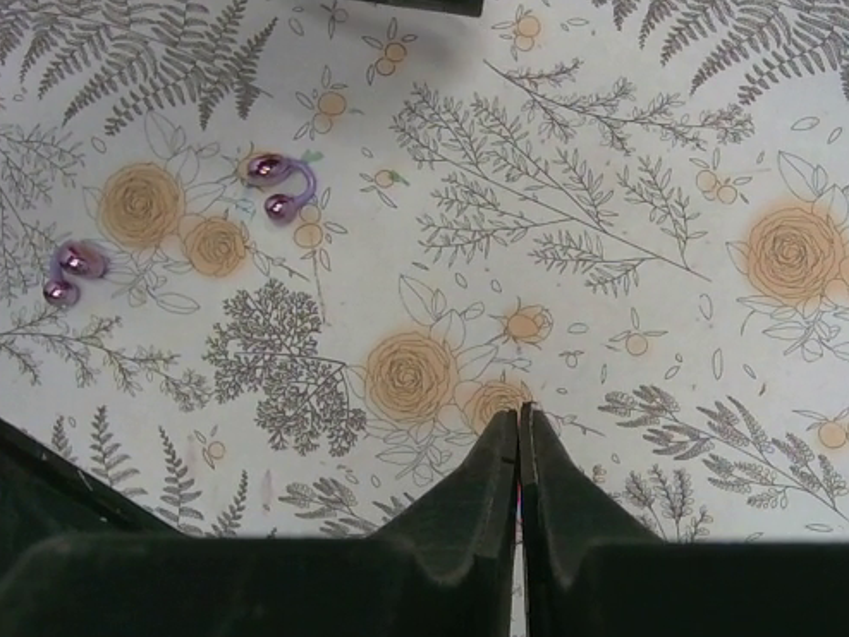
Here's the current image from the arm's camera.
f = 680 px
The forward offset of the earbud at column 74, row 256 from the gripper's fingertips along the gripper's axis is 5 inches.
